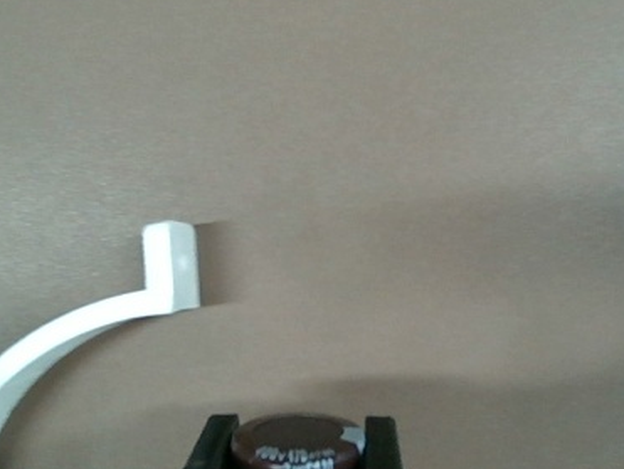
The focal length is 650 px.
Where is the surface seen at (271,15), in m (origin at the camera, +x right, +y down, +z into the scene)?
(-0.012, -0.067, 0.200)

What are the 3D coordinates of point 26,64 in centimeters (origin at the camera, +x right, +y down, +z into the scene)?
(-8.9, -5.3, 20.6)

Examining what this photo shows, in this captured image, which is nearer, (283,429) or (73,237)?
(283,429)

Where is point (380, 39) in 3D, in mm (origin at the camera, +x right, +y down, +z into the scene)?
(21, -59, 197)

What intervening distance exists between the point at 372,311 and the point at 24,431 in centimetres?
11.5

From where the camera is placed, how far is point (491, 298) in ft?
0.64

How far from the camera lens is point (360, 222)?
7.82 inches

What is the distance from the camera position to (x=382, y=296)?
0.20 metres

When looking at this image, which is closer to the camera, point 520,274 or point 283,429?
point 283,429

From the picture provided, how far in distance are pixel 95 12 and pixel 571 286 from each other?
169mm

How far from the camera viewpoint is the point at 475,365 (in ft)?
0.65

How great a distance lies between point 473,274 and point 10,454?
0.15m

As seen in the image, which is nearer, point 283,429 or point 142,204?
point 283,429

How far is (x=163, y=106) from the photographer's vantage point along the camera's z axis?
0.20 metres

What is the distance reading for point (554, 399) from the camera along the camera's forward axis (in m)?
0.20

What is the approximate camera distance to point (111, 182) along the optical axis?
0.669ft

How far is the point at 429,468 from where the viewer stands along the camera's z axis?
19.8cm

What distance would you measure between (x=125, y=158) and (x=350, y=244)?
2.93 inches

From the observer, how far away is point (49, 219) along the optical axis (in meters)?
0.21

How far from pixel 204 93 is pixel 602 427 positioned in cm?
15.9

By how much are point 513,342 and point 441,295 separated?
2.6cm
